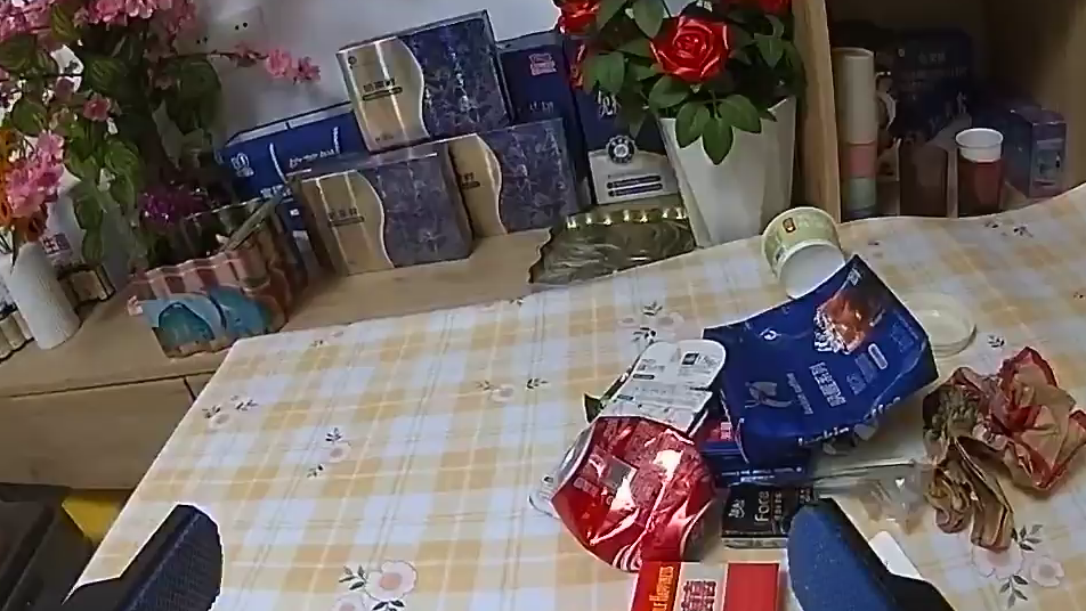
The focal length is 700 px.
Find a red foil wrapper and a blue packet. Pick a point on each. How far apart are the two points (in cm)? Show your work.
Red foil wrapper: pixel (632, 496), depth: about 44.7 cm
Blue packet: pixel (817, 367), depth: about 46.8 cm
Difference across the image: about 16.3 cm
Depth difference = 46.8 - 44.7 = 2.1 cm
Distance = sqrt(difference across the image^2 + depth difference^2) = sqrt(16.3^2 + 2.1^2) = 16.4 cm
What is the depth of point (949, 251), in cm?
67.2
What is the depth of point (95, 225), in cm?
111.8
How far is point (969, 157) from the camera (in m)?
0.733
